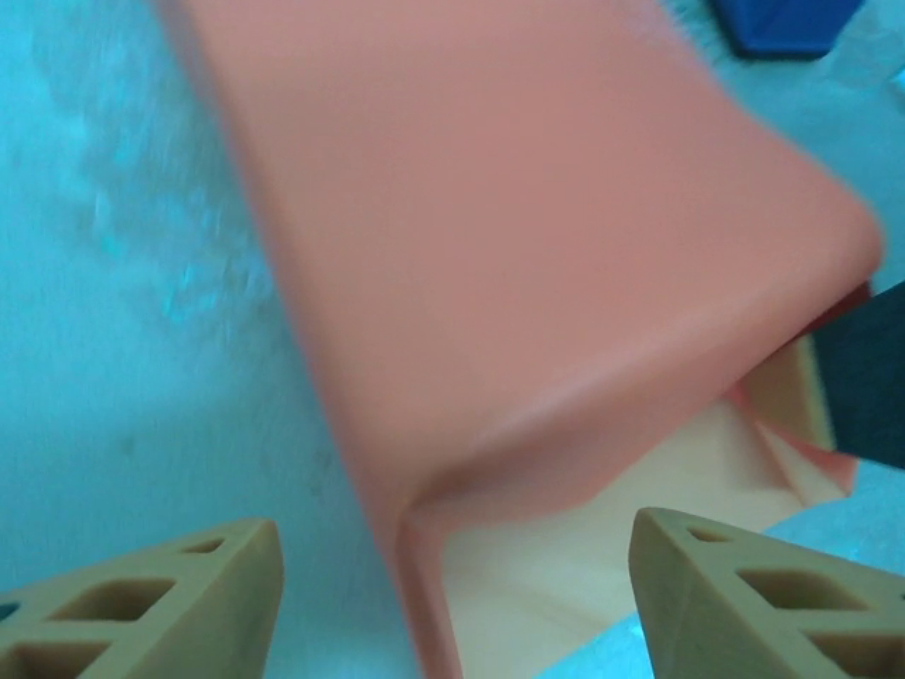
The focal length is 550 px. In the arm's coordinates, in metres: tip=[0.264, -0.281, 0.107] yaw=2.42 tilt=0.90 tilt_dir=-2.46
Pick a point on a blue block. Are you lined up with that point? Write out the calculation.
Blue block: at (765, 28)
Spot straight below the gripper: (391, 559)
Offset right in the picture ≈ 0.175 m
Offset up in the picture ≈ 0.254 m
Picture right, in the arm's axes = (cos(yaw), sin(yaw)) = (cos(2.42), sin(2.42)) = (-0.751, 0.661)
Picture up, in the arm's axes = (-sin(yaw), cos(yaw)) = (-0.661, -0.751)
Move = offset right × picture right + offset up × picture up = 0.175 × (-0.751, 0.661) + 0.254 × (-0.661, -0.751) = (-0.299, -0.075) m
New position = tip + move = (0.264, -0.281) + (-0.299, -0.075) = (-0.035, -0.356) m
Distance to move = √((-0.299)² + (-0.075)²) = 0.308 m
Lined up (within 0.02 m)? 0.308 ≥ 0.02, so no
